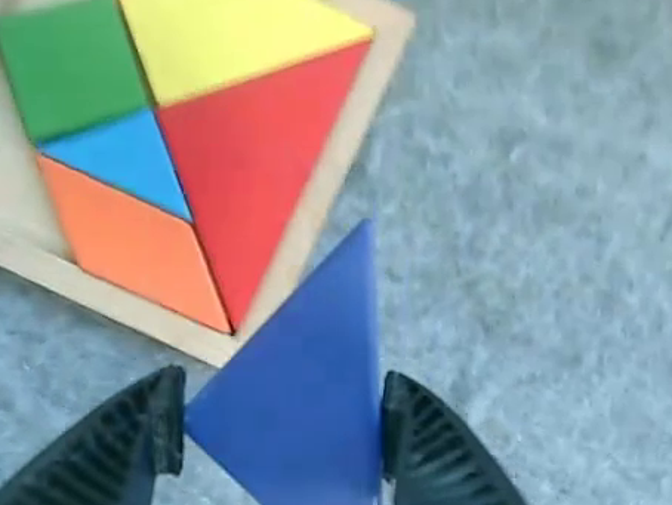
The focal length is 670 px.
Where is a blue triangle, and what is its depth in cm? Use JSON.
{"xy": [284, 416], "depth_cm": 11.2}
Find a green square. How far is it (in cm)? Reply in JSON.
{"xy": [68, 57], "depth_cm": 19.0}
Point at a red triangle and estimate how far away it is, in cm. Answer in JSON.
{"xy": [246, 142], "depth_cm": 19.6}
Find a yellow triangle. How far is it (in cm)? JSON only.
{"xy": [212, 21], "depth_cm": 19.4}
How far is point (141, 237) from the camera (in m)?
0.19
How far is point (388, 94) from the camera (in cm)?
20.9
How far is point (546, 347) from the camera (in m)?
0.22
